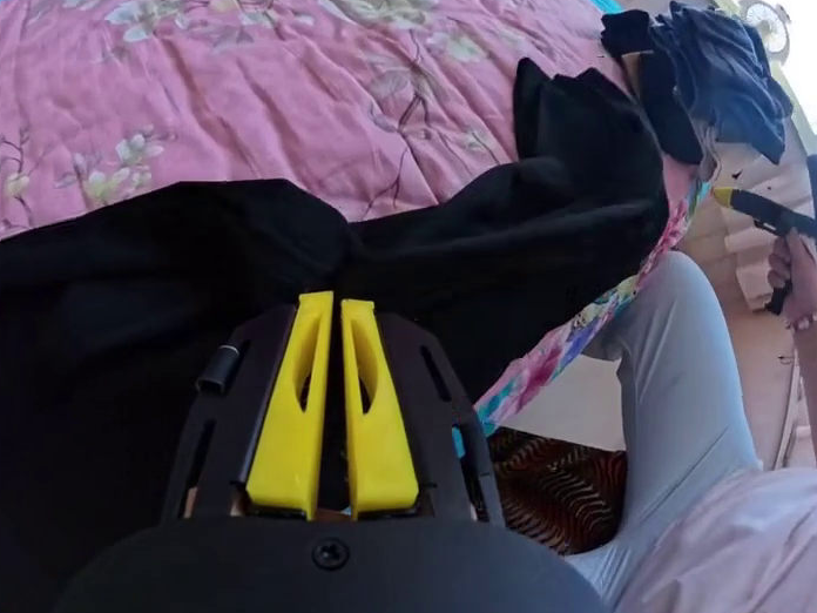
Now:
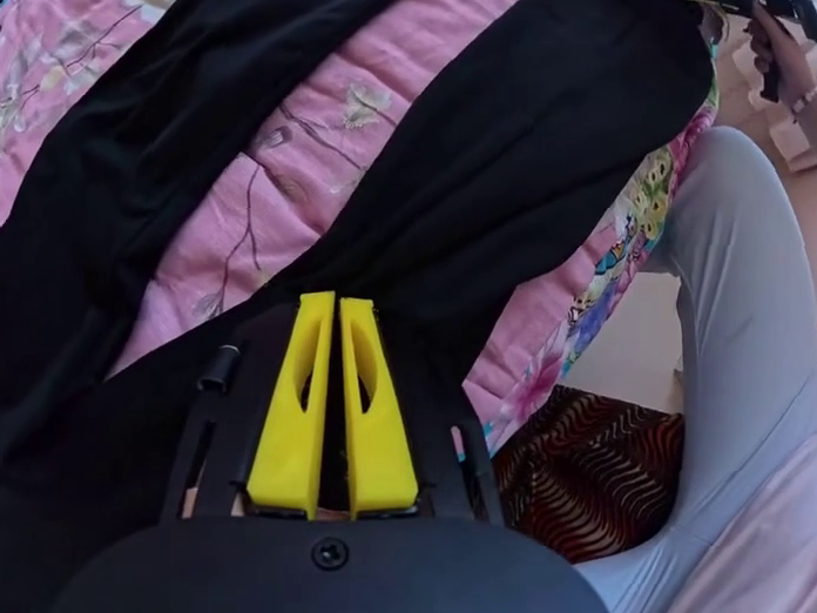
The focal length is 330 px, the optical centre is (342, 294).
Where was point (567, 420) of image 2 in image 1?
[524, 452]
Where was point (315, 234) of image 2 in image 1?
[437, 206]
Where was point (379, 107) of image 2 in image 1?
[488, 145]
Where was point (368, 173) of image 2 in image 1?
[476, 182]
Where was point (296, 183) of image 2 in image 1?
[429, 170]
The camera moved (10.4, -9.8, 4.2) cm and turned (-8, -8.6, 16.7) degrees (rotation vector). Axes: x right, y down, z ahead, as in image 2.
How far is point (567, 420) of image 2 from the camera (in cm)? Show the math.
Same point in image 1: (524, 452)
Lens distortion: too large to triangulate
Depth by eye: about 42.6 cm
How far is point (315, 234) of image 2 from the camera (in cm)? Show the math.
Same point in image 1: (437, 206)
Lens distortion: small
Without the rotation = (437, 206) rotated by (8, 8.6, -16.7) degrees = (459, 114)
Disparity in x = 459 - 315 = 144 px
Pixels from centre = 459 - 342 = 117 px
Depth = (focal length * move right - pixels from centre * move ahead) / disparity = (330 * 10.4 - 117 * 4.2) / 144 = (3432 - 491.4) / 144 = 2940.6 / 144 = 20.4 cm
